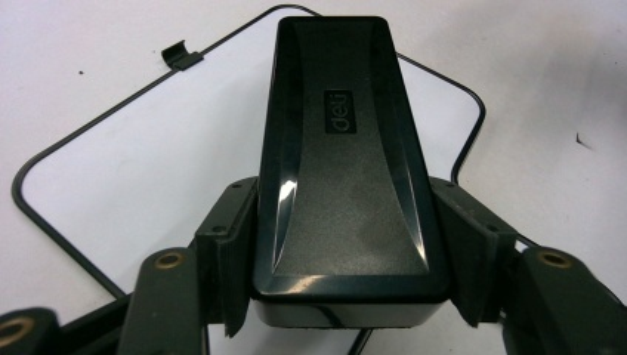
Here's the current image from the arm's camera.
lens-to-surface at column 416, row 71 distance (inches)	8.2
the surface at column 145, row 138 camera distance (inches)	6.3
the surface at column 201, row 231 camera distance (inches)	2.6
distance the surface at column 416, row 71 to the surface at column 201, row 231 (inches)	7.4
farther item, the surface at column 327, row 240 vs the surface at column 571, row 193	surface at column 571, row 193
